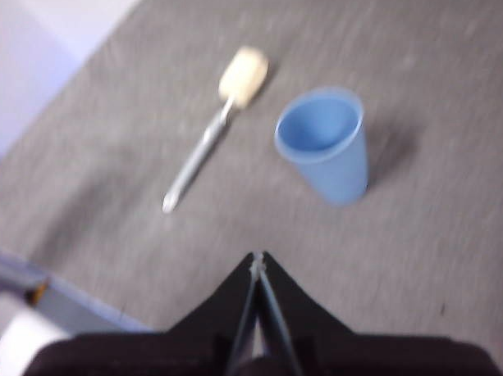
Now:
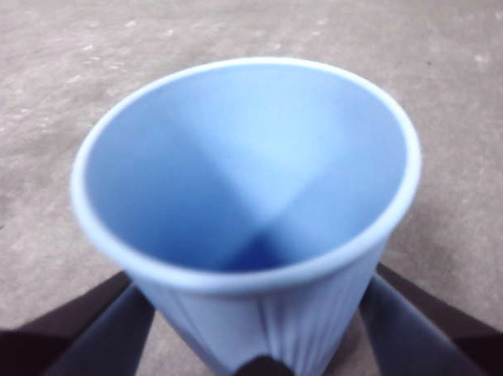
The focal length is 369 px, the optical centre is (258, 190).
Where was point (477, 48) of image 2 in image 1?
[473, 12]
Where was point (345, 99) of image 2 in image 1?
[352, 102]
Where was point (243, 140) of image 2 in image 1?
[323, 114]
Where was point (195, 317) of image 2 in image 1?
[315, 164]
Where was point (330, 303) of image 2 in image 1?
[345, 158]
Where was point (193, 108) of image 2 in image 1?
[306, 107]
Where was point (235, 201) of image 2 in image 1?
[322, 134]
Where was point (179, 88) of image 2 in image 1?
[302, 103]
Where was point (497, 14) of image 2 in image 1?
out of view
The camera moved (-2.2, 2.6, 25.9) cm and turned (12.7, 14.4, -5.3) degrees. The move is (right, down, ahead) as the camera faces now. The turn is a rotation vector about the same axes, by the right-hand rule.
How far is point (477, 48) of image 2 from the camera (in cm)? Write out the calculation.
In image 1: (473, 12)
Lens distortion: small
Without the rotation = (473, 12) rotated by (-12.7, -14.4, 5.3) degrees = (362, 130)
Disparity in x = 362 - 477 = -115 px
Pixels from centre = 362 - 258 = 104 px
Depth = (focal length * move right - pixels from centre * move ahead) / disparity = (369 * (-2.2) - 104 * 25.9) / (-115) = (-811.8 - 2693.6) / (-115) = -3505.4 / (-115) = 30.5 cm
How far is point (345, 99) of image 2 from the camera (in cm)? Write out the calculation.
In image 1: (352, 102)
Lens distortion: small
Without the rotation = (352, 102) rotated by (-12.7, -14.4, 5.3) degrees = (259, 191)
Disparity in y = 191 - 99 = 92 px
Pixels from centre = 191 - 190 = 1 px
Depth = (focal length * move down - pixels from centre * move ahead) / disparity = (369 * 2.6 - 1 * 25.9) / 92 = (959.4 - 25.9) / 92 = 933.5 / 92 = 10.1 cm
